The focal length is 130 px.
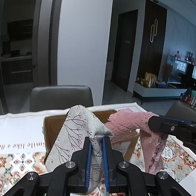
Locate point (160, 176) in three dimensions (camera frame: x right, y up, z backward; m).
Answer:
(0.040, -0.049, -0.062)

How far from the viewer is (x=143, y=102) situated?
263.7 cm

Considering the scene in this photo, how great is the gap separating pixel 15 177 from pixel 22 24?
360.5 cm

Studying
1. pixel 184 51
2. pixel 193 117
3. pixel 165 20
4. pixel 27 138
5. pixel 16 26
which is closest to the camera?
pixel 27 138

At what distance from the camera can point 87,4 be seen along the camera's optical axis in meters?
1.152

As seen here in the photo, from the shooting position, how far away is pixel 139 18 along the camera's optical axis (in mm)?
2353

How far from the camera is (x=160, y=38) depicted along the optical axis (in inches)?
96.70

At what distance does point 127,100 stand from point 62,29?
6.579ft

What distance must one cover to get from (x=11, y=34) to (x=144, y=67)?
3543 mm

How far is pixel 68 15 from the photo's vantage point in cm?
115.1

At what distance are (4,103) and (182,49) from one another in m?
4.165

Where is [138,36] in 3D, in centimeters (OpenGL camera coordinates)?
(88.5, 138.1, -250.9)

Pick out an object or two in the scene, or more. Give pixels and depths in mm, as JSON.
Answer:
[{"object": "grey cloth", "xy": [75, 133], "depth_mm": 144}]

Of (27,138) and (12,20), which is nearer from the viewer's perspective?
(27,138)

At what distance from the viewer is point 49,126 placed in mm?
362

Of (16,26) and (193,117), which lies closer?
(193,117)

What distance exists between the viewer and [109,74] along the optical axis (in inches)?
152.56

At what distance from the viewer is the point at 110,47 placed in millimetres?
3621
